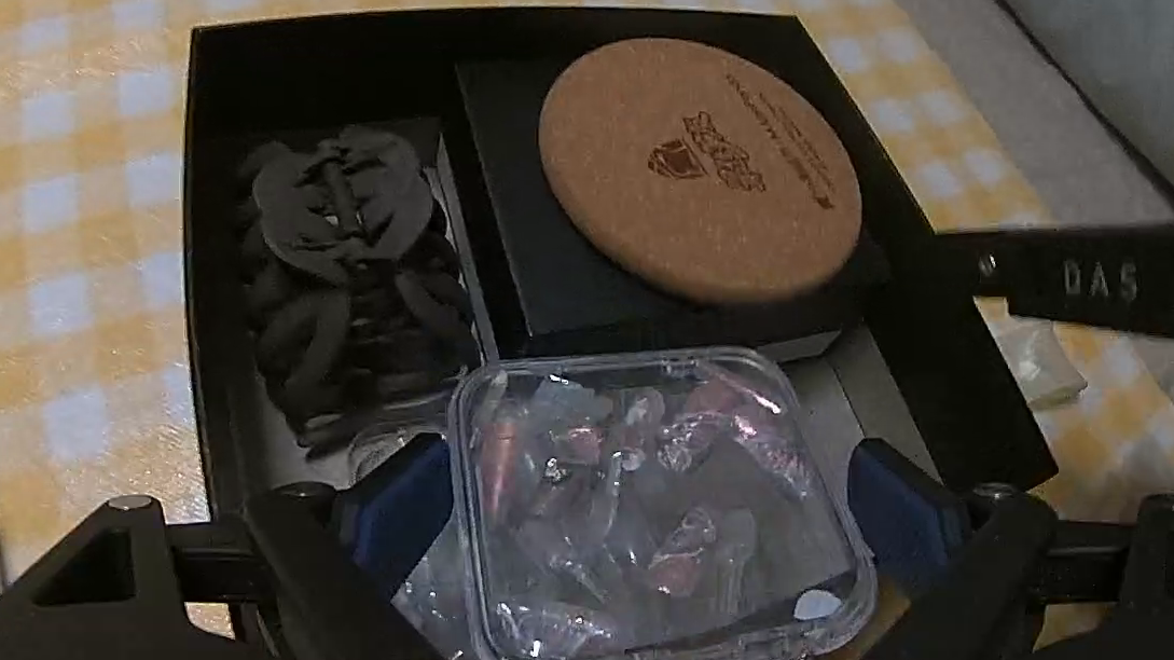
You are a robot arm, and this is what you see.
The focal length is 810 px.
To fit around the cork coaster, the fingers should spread ten centimetres.
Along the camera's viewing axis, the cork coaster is twenty-two centimetres out.
